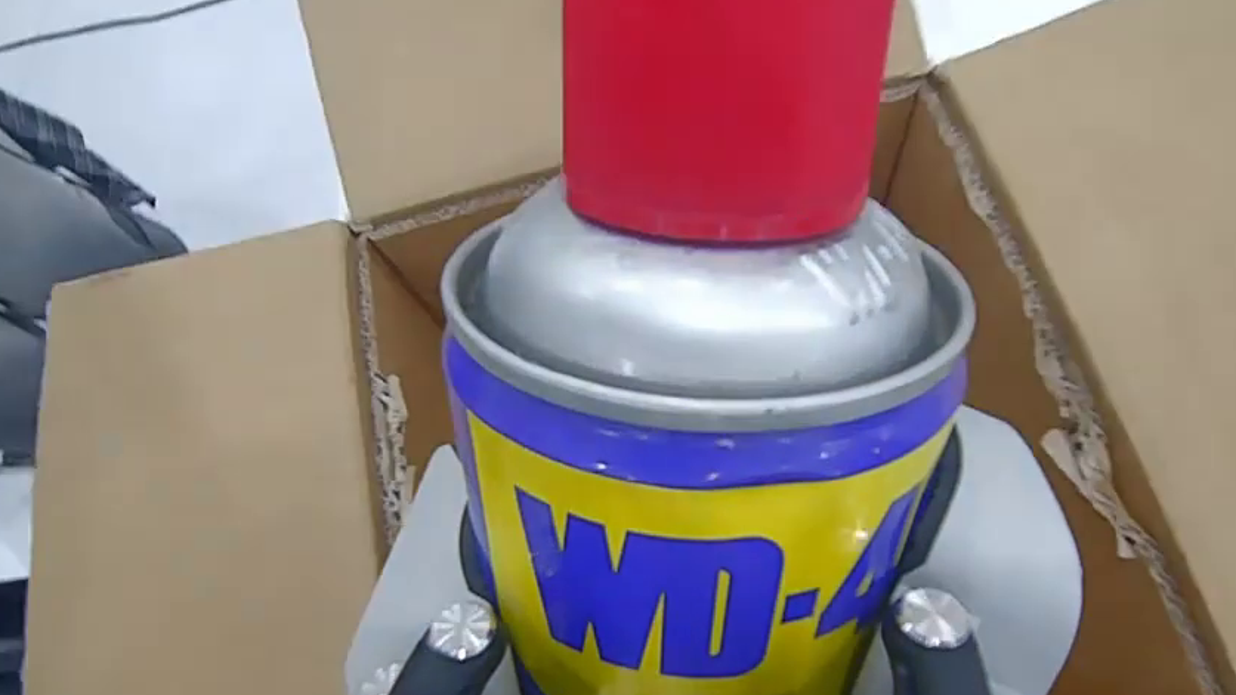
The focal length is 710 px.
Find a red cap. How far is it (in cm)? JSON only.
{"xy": [726, 33], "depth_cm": 6.1}
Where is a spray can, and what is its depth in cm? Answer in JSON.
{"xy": [707, 364], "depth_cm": 6.9}
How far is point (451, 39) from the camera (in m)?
0.267
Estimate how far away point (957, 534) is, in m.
0.092
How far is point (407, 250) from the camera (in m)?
0.279
